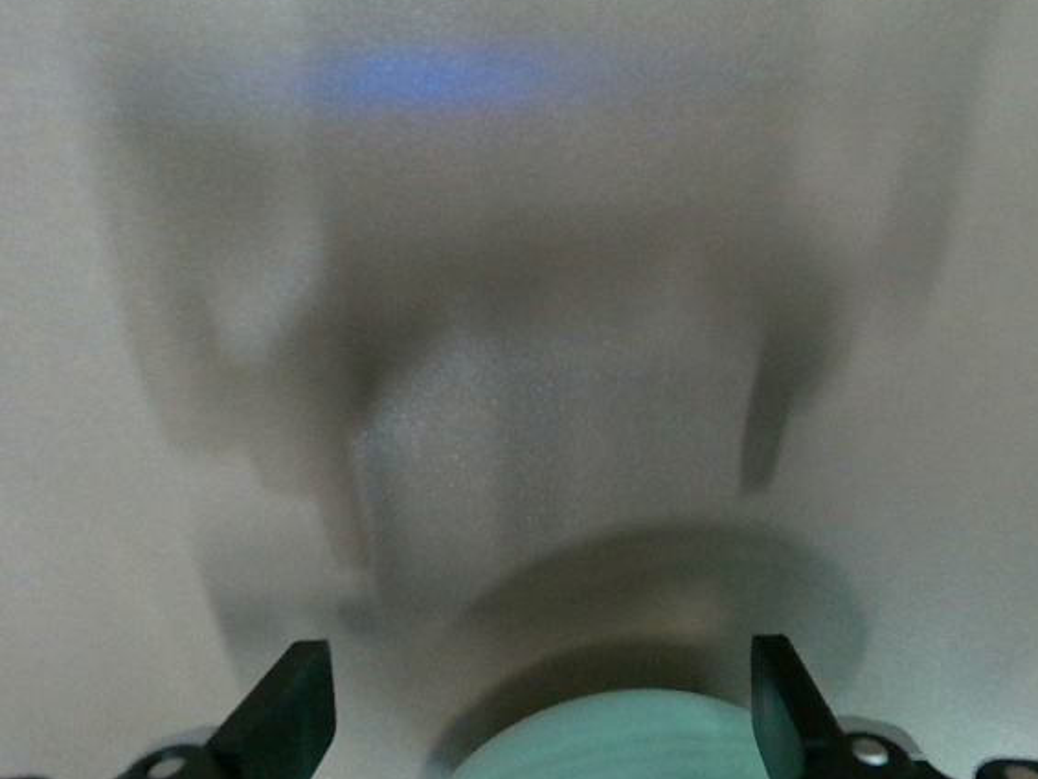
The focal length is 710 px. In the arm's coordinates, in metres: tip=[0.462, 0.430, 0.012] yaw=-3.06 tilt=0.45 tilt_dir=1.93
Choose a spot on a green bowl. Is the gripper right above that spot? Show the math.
Green bowl: at (607, 759)
Where the gripper would land: (540, 600)
Offset right in the image ≈ 0.011 m
Offset up in the image ≈ -0.011 m
Image right, in the arm's axes = (cos(yaw), sin(yaw)) = (cos(-3.06), sin(-3.06)) = (-0.997, -0.082)
Image up, in the arm's axes = (-sin(yaw), cos(yaw)) = (0.082, -0.997)
Move = offset right × image right + offset up × image up = 0.011 × (-0.997, -0.082) + (-0.011) × (0.082, -0.997) = (-0.012, 0.010) m
New position = tip + move = (0.462, 0.430) + (-0.012, 0.010) = (0.450, 0.440) m
Length of the move = √((-0.012)² + 0.010²) = 0.016 m
Lined up (within 0.02 m)? 0.016 < 0.02, so yes
